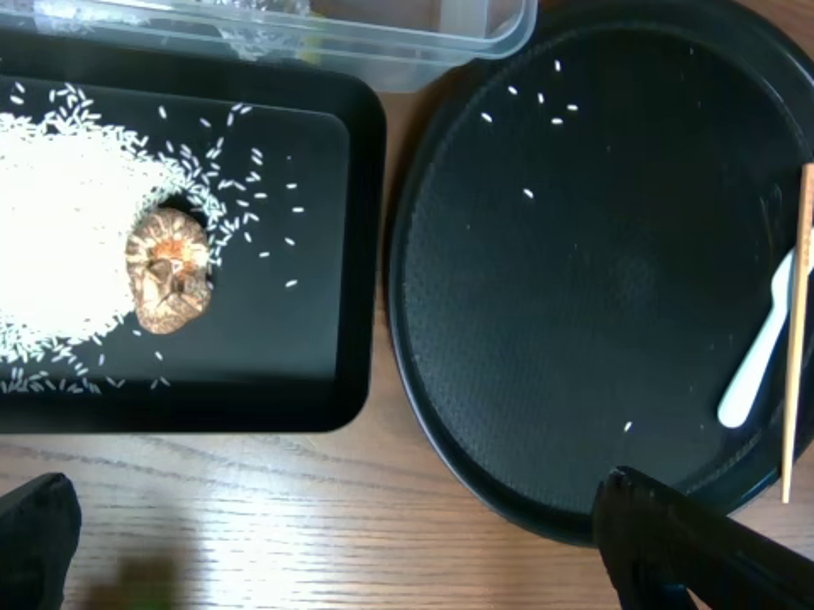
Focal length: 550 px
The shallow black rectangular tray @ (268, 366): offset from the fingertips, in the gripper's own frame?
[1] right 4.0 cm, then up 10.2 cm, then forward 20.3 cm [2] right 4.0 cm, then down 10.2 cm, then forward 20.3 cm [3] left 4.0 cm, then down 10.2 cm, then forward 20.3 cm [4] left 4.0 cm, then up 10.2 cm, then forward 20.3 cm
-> 3
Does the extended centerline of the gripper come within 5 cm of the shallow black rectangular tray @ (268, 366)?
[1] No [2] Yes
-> 1
